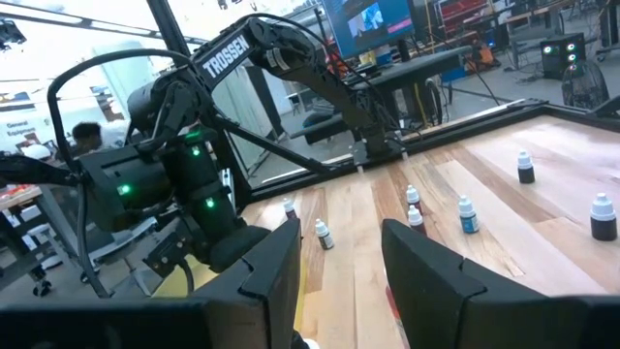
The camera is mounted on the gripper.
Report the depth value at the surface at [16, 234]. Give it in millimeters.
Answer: approx. 2168 mm
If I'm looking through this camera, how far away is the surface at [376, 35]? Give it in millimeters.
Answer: approx. 1330 mm
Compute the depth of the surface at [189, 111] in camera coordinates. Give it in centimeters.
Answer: approx. 32 cm
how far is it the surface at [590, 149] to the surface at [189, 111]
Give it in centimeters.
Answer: approx. 61 cm
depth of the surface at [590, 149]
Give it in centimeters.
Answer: approx. 51 cm
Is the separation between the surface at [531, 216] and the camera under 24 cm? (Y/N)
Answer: N
